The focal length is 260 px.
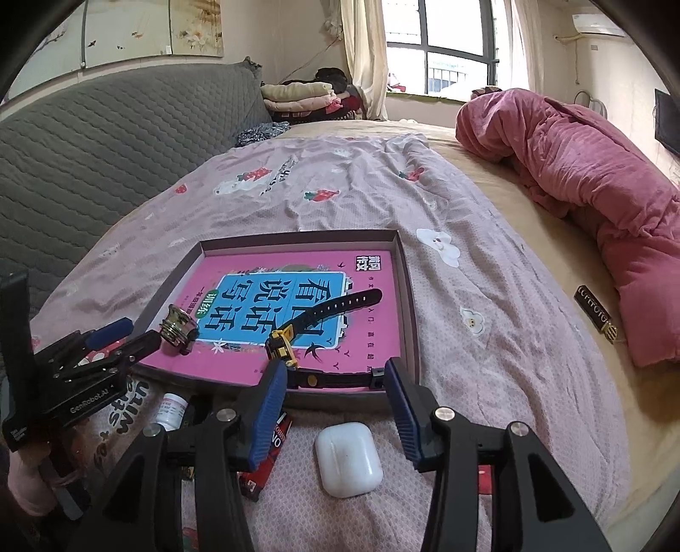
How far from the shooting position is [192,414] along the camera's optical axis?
0.628ft

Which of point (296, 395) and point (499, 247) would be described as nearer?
point (296, 395)

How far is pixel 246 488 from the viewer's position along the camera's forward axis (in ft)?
0.462

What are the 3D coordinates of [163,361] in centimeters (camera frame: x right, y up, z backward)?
(-19.2, -7.2, -23.7)

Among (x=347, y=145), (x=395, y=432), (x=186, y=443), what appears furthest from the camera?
(x=347, y=145)

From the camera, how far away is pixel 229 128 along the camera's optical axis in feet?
3.614

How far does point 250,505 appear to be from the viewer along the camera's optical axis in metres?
0.142

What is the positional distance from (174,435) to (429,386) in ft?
0.622

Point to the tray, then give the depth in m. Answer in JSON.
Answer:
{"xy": [408, 297], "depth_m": 0.252}

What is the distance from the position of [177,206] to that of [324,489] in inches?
27.03

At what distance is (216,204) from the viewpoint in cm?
53.8

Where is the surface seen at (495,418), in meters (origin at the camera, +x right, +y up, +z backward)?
(0.133, -0.102, -0.173)

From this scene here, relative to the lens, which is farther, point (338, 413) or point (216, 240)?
point (216, 240)

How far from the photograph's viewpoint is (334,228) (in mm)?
416

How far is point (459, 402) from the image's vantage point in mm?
187

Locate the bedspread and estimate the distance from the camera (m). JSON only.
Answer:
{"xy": [489, 361], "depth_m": 0.222}

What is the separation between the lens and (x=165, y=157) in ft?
2.428

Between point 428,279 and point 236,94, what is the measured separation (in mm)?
1584

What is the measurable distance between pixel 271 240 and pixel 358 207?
0.190 metres
